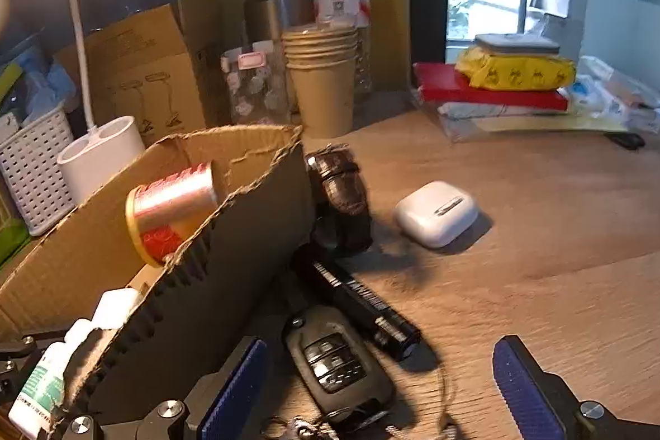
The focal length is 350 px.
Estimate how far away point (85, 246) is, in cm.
16.5
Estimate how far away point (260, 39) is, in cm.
33.7
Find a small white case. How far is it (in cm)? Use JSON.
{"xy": [439, 211], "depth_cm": 21.4}
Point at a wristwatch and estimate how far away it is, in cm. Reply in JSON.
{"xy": [343, 226], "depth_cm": 18.5}
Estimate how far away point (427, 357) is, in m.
0.164
